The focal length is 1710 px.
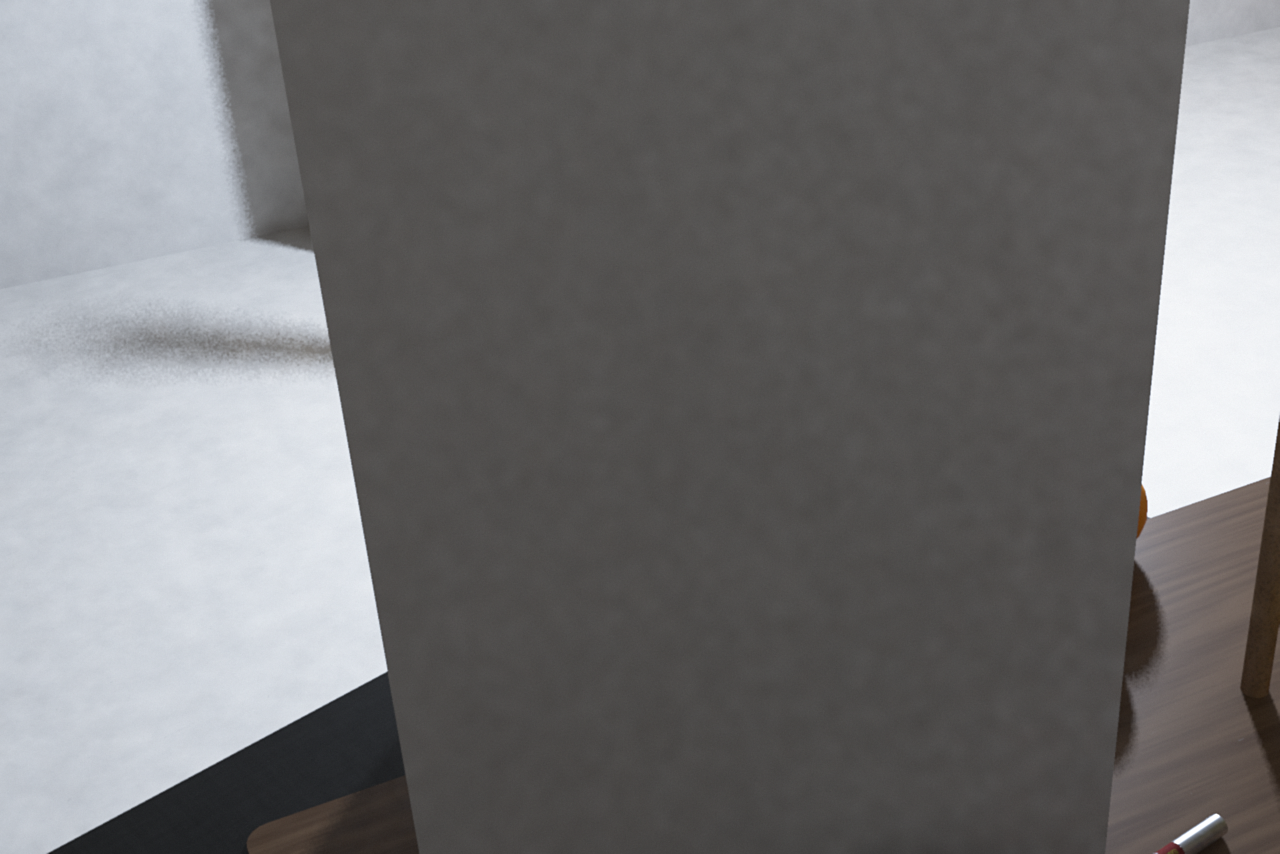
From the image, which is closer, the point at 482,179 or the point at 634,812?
the point at 482,179

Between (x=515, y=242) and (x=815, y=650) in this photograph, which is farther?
(x=815, y=650)

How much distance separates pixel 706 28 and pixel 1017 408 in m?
0.176

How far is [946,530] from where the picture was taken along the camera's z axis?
0.615 m

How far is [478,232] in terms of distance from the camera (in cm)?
54.3

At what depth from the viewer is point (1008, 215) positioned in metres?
0.555

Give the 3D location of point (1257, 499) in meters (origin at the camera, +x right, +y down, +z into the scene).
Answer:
(0.387, 0.045, 1.073)

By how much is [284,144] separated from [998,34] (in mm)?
2718

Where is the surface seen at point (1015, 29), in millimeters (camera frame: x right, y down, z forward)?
(115, -122, 523)

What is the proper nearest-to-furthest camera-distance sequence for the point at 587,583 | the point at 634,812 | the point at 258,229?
the point at 587,583 < the point at 634,812 < the point at 258,229

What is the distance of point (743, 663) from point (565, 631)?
6.9 centimetres

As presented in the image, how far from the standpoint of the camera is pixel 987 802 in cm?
68.3

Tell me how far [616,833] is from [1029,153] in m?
0.310

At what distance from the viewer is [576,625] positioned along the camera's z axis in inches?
24.53

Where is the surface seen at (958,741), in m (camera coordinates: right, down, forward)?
(0.124, 0.122, 0.666)

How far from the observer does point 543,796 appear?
66.3 cm

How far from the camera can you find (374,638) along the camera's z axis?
6.822ft

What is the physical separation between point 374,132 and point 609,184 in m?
0.074

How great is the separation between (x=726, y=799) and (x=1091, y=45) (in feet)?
1.043

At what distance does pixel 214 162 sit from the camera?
3.073 metres

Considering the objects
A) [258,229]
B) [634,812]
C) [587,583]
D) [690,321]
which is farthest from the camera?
[258,229]

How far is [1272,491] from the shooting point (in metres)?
0.851

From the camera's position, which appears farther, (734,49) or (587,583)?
(587,583)
